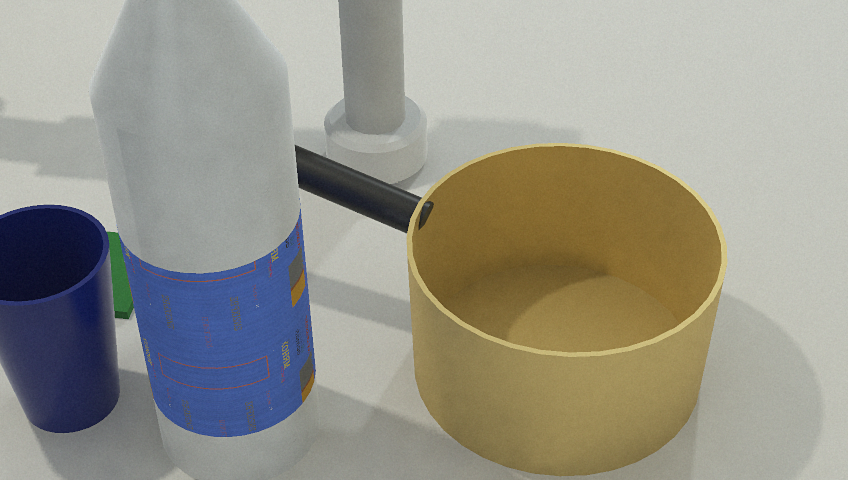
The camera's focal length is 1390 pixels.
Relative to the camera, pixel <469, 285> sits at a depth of 849 millimeters.
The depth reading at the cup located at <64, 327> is 709 millimeters.
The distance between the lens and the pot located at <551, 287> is 846 millimeters.
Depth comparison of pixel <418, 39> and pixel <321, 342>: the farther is pixel <418, 39>.
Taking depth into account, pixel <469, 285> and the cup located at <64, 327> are 253 millimeters apart.
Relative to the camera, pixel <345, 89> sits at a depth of 902 millimeters.
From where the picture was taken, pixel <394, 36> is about 869 millimeters away.
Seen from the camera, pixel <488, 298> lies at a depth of 840 millimeters.
